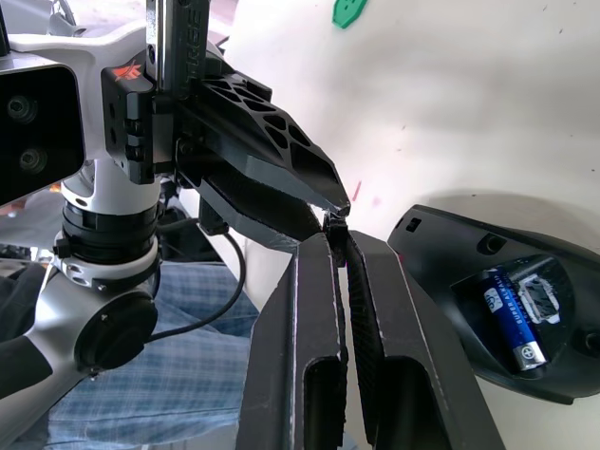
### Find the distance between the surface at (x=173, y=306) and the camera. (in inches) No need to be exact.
about 32 inches

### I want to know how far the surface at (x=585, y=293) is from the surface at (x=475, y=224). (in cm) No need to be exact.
about 4 centimetres

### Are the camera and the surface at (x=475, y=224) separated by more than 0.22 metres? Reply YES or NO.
NO

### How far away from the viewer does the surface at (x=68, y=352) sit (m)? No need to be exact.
about 0.26 metres

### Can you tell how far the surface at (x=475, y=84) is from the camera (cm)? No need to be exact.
about 19 centimetres

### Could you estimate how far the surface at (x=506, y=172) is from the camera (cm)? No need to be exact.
about 17 centimetres

